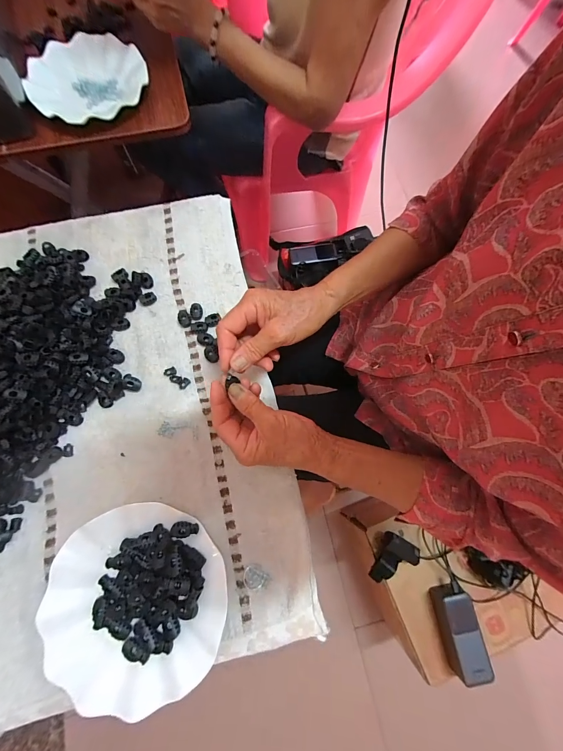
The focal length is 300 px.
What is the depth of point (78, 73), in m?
0.460
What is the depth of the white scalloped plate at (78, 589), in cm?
31.5
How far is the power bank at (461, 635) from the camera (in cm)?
53.2
